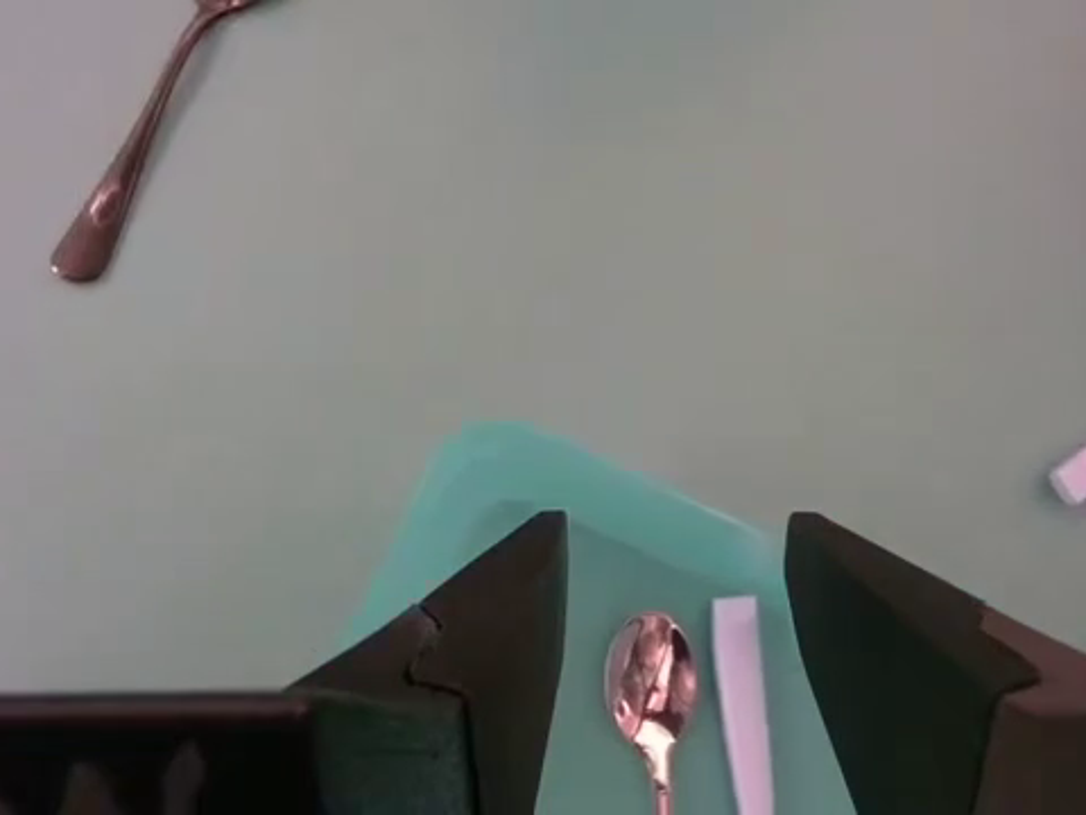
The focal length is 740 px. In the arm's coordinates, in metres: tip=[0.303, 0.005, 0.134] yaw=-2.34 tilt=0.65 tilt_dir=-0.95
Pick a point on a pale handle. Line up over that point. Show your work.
Pale handle: at (738, 678)
Where the gripper would land: (588, 595)
Error right in the picture ≈ 0.049 m
Error up in the picture ≈ -0.026 m
Picture right, in the arm's axes = (cos(yaw), sin(yaw)) = (cos(-2.34), sin(-2.34)) = (-0.696, -0.718)
Picture up, in the arm's axes = (-sin(yaw), cos(yaw)) = (0.718, -0.696)
Move = error right * picture right + error up * picture up = 0.049 * (-0.696, -0.718) + (-0.026) * (0.718, -0.696) = (-0.053, -0.017) m
New position = tip + move = (0.303, 0.005) + (-0.053, -0.017) = (0.250, -0.012) m
Distance to move = sqrt((-0.053)^2 + (-0.017)^2) = 0.056 m
Lined up to begin with (within 0.02 m)? 0.056 >= 0.02, so no
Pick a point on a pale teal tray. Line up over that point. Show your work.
Pale teal tray: at (473, 490)
Where the gripper would land: (588, 595)
Error right in the picture ≈ -0.039 m
Error up in the picture ≈ 0.035 m
Picture right, in the arm's axes = (cos(yaw), sin(yaw)) = (cos(-2.34), sin(-2.34)) = (-0.696, -0.718)
Picture up, in the arm's axes = (-sin(yaw), cos(yaw)) = (0.718, -0.696)
Move = error right * picture right + error up * picture up = -0.039 * (-0.696, -0.718) + 0.035 * (0.718, -0.696) = (0.052, 0.004) m
New position = tip + move = (0.303, 0.005) + (0.052, 0.004) = (0.355, 0.009) m
Distance to move = sqrt(0.052^2 + 0.004^2) = 0.052 m
Lined up to begin with (within 0.02 m)? 0.052 >= 0.02, so no
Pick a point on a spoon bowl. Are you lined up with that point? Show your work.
Spoon bowl: at (652, 678)
Where the gripper would land: (588, 595)
Error right in the picture ≈ 0.020 m
Error up in the picture ≈ -0.026 m
Picture right, in the arm's axes = (cos(yaw), sin(yaw)) = (cos(-2.34), sin(-2.34)) = (-0.696, -0.718)
Picture up, in the arm's axes = (-sin(yaw), cos(yaw)) = (0.718, -0.696)
Move = error right * picture right + error up * picture up = 0.020 * (-0.696, -0.718) + (-0.026) * (0.718, -0.696) = (-0.033, 0.004) m
New position = tip + move = (0.303, 0.005) + (-0.033, 0.004) = (0.270, 0.009) m
Distance to move = sqrt((-0.033)^2 + 0.004^2) = 0.033 m
Lined up (within 0.02 m)? 0.033 >= 0.02, so no
